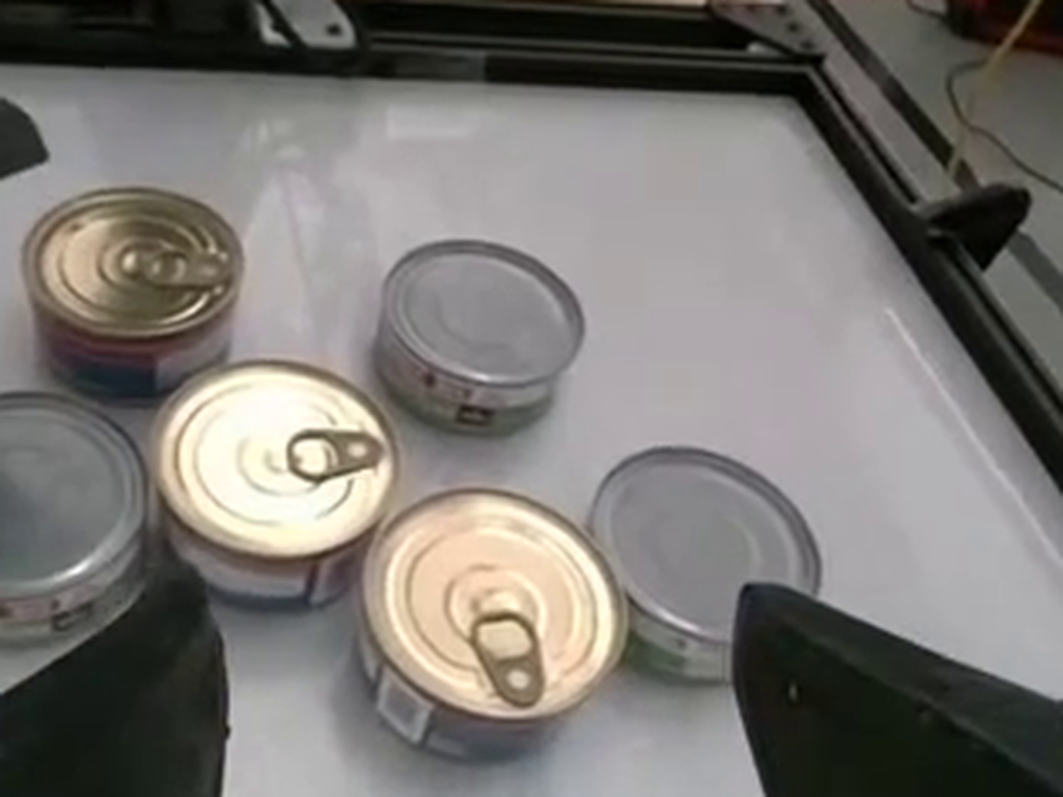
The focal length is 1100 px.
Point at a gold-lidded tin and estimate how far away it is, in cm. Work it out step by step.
Location: (491, 599)
Edges: (492, 491), (492, 758)
Size in pixels = 758 - 491 = 267 px
Real size ≈ 8.9 cm
Distance from the camera = focal length · real size / size in pixels = 1100 · 8.9 / 267 = 36.7 cm
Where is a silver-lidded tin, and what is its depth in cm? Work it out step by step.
Location: (484, 315)
Edges: (382, 322), (575, 352)
Size in pixels = √((575 - 382)² + (352 - 322)²) = 195 px
Real size ≈ 7.9 cm
Distance from the camera = focal length · real size / size in pixels = 1100 · 7.9 / 195 = 44.6 cm
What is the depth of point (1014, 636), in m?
0.43
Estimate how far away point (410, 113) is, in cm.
59.3
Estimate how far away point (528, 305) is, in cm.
45.8
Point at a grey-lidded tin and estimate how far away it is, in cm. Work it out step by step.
Location: (11, 525)
Edges: (15, 396), (15, 639)
Size in pixels = 639 - 396 = 243 px
Real size ≈ 8.5 cm
Distance from the camera = focal length · real size / size in pixels = 1100 · 8.5 / 243 = 38.5 cm
